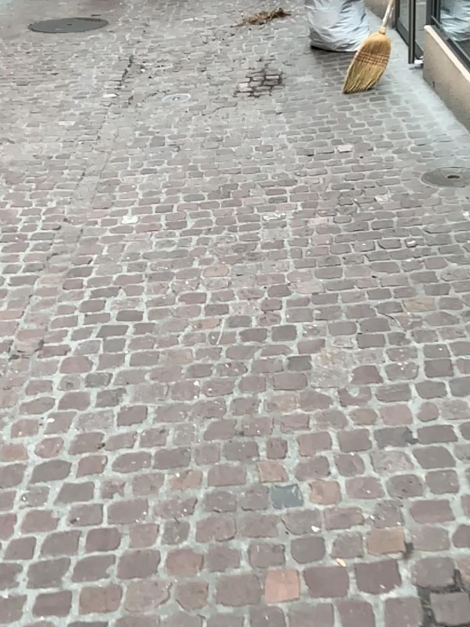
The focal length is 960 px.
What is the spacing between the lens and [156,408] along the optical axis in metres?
2.92

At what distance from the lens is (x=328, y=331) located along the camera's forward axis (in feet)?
10.6

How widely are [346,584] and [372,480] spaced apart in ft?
1.26

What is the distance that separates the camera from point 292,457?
2625mm

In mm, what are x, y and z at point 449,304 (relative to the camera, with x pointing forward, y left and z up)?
(3316, -746, 31)

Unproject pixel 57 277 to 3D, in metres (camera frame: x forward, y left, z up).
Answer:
(3.83, 0.71, 0.14)

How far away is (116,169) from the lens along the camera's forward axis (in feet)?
16.2

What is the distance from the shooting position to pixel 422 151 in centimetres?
484

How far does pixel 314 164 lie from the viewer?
476cm

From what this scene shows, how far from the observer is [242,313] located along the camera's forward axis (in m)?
3.41

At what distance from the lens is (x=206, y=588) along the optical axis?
221 centimetres

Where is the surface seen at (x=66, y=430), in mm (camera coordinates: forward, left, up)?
(2854, 499, -346)

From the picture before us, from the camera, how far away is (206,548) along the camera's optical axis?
233cm
